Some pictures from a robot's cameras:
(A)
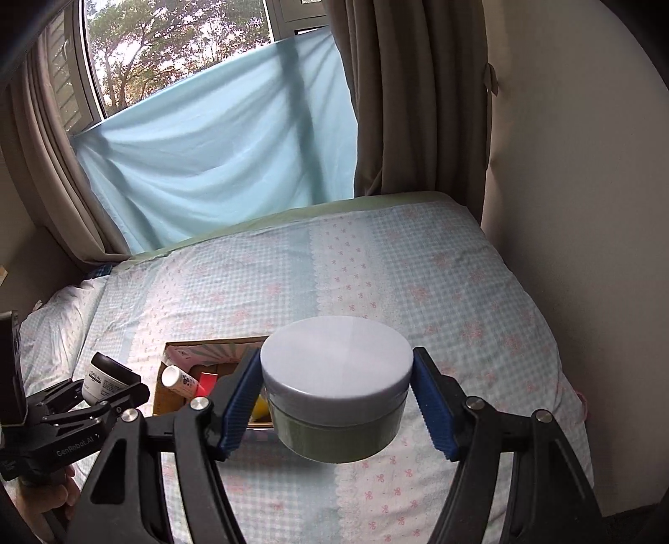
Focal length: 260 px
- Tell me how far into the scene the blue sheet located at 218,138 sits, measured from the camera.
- 0.816 m
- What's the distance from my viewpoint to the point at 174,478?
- 0.350 m
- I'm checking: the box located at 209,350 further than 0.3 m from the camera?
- yep
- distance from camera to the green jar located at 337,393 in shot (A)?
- 0.085 m
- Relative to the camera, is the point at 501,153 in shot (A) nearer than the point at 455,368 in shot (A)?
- nope
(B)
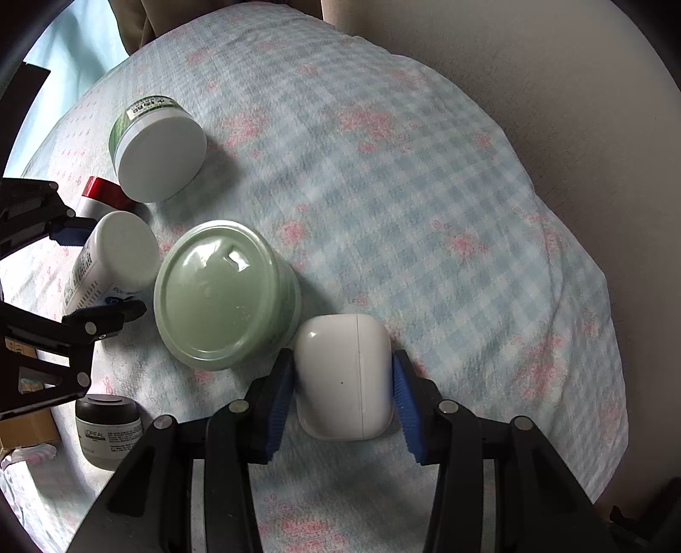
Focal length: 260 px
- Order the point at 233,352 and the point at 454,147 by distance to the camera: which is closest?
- the point at 233,352
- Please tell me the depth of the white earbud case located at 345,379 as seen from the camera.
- 0.100 m
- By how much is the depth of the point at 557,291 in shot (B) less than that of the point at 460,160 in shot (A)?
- 0.644 m
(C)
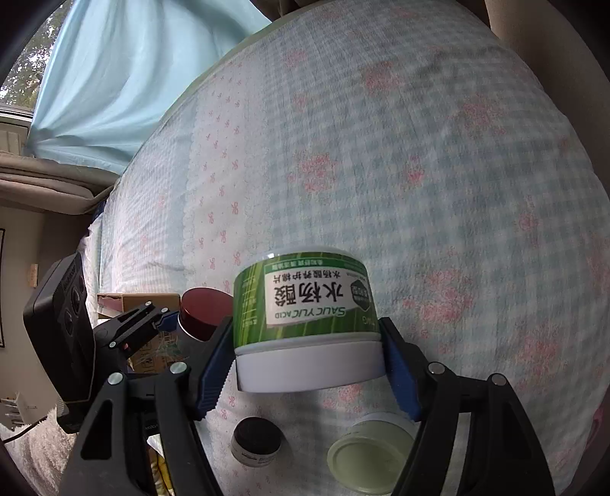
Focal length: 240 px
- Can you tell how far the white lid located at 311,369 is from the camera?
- 0.072 m
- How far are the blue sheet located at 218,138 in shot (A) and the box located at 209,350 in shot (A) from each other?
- 0.818 m
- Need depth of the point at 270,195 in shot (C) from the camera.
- 0.236 m
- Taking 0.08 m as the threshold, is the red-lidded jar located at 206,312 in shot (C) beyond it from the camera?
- yep
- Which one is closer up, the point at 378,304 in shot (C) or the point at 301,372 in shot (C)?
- the point at 301,372 in shot (C)
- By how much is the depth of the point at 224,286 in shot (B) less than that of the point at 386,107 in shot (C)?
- 0.065 m
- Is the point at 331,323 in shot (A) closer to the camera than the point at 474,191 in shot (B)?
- yep
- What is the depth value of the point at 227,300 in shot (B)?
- 0.104 m
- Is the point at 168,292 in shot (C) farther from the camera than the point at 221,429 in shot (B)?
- yep
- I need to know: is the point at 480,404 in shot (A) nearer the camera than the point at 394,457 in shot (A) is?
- yep
